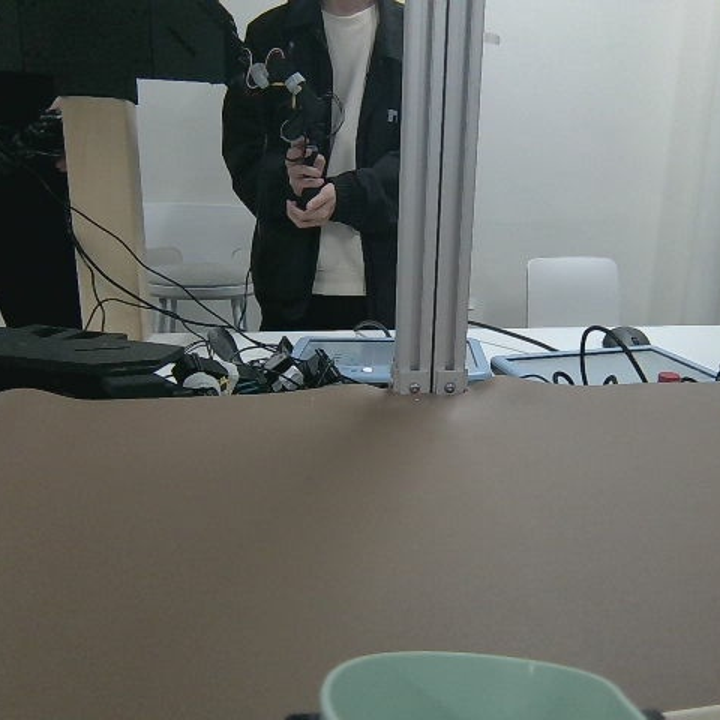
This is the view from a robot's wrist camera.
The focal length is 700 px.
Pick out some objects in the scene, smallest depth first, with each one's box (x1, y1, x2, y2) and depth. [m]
1. light green cup: [321, 651, 644, 720]; 0.202 m
2. white chair: [526, 256, 621, 327]; 2.276 m

